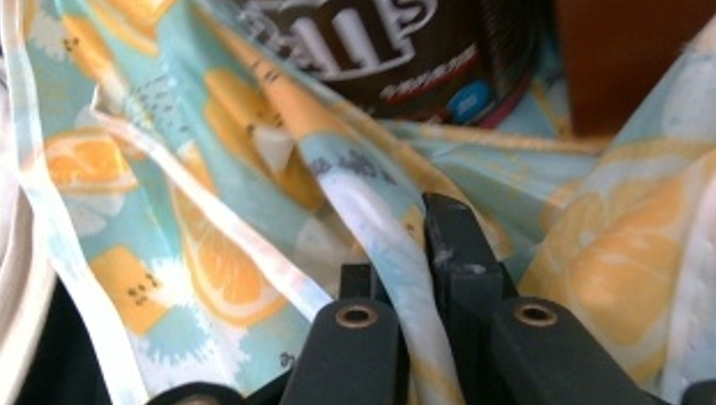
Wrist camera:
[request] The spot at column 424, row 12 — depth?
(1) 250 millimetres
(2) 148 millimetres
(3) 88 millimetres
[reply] 3
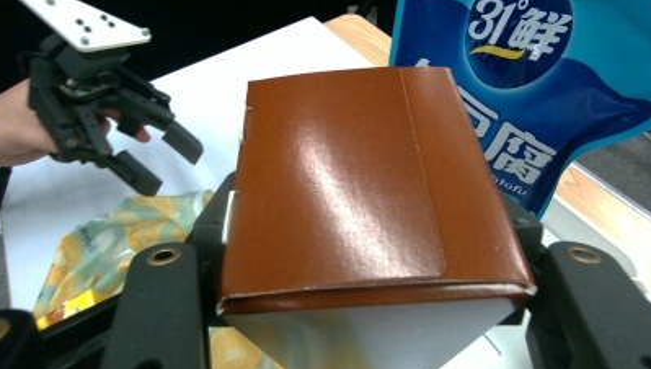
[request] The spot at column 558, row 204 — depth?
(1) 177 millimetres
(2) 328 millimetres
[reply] 2
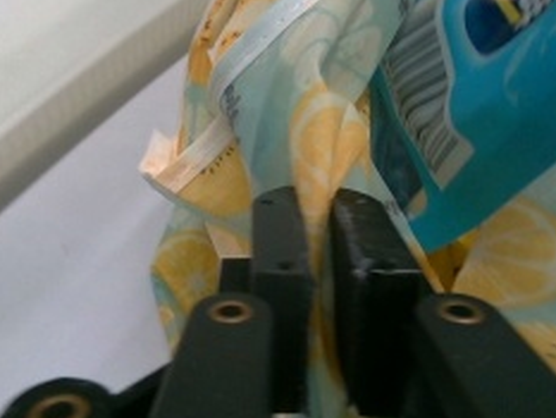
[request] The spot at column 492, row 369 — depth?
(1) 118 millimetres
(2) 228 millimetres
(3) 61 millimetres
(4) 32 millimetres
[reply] 3
